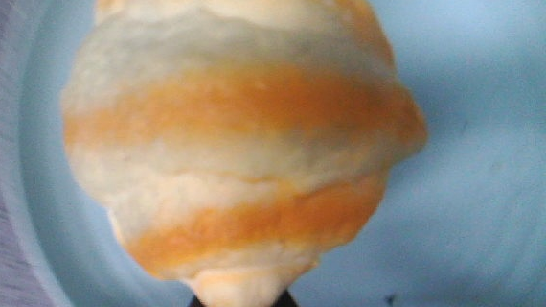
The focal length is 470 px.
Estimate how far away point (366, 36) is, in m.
0.107
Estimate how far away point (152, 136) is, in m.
0.090
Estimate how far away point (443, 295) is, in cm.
17.6
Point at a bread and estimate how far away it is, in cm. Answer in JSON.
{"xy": [240, 126], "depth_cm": 9.0}
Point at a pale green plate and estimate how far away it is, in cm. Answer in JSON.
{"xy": [469, 249], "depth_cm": 17.8}
